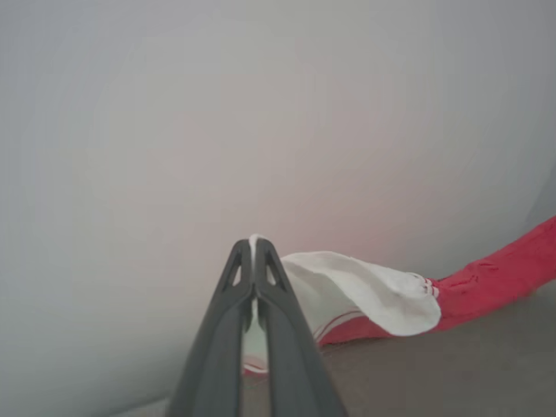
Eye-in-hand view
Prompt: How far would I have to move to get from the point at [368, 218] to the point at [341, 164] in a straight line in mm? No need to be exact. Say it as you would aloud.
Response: eighty-six millimetres

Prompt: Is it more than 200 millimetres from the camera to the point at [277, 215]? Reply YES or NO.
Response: YES

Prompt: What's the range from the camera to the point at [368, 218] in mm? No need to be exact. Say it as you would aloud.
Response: three hundred sixty-three millimetres

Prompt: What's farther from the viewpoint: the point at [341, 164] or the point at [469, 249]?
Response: the point at [469, 249]

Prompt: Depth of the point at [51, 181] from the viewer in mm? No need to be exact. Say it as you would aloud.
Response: two hundred forty-three millimetres

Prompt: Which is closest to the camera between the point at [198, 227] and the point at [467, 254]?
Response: the point at [198, 227]

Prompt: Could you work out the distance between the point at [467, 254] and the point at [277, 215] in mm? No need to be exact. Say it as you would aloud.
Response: three hundred thirty-six millimetres

